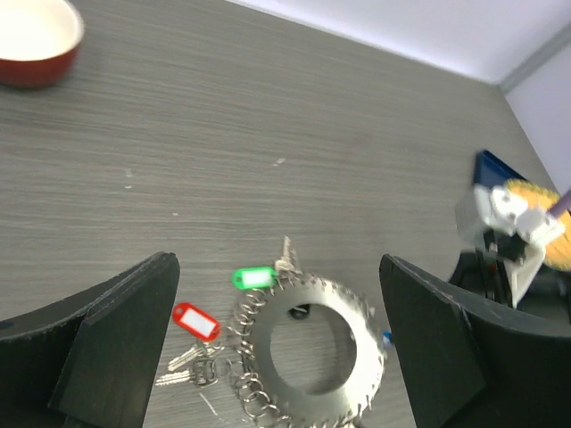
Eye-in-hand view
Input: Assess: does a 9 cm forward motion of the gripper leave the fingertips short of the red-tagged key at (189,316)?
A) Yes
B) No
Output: B
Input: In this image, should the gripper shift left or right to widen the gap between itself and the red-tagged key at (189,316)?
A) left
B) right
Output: B
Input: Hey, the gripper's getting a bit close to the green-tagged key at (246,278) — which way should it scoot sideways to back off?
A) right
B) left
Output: A
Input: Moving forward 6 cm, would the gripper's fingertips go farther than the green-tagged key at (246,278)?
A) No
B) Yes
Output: A
